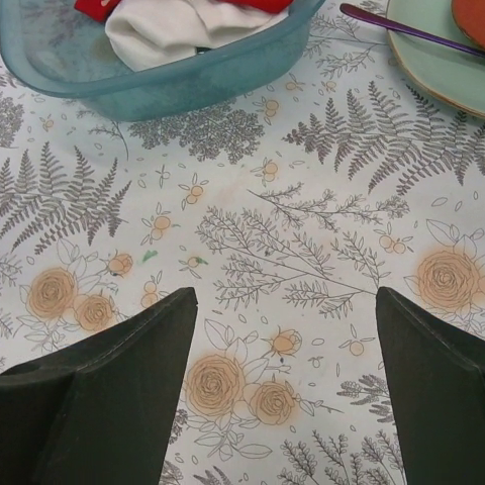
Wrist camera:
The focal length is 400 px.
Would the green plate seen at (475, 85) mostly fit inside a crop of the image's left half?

No

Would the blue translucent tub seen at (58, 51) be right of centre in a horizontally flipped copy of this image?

Yes

